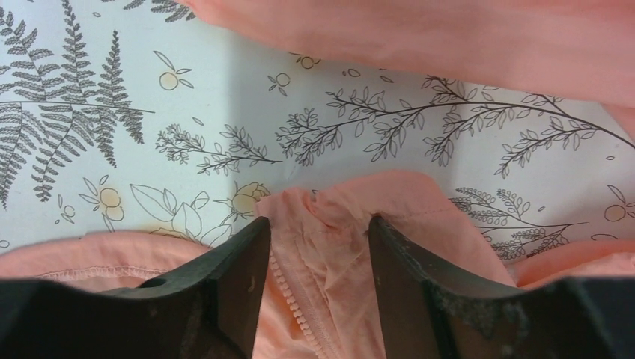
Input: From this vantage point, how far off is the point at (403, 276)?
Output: 8.4 centimetres
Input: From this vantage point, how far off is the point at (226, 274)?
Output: 8.2 centimetres
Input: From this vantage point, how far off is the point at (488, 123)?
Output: 13.8 centimetres
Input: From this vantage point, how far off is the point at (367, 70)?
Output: 13.7 centimetres
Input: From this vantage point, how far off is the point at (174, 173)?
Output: 15.4 centimetres
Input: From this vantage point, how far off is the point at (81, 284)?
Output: 16.7 centimetres
